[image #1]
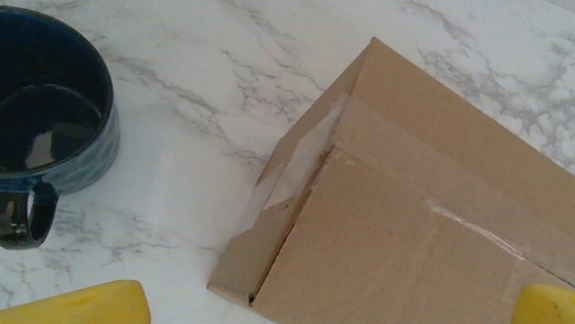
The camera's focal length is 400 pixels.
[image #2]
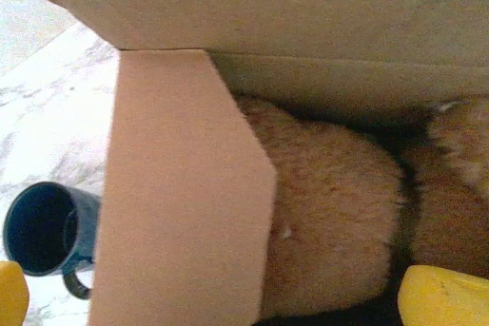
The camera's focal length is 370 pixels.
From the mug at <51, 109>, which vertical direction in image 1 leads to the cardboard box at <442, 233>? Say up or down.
down

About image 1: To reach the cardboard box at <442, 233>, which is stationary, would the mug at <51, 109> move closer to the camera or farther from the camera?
closer

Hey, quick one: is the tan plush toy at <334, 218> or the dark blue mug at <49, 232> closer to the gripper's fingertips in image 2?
the tan plush toy

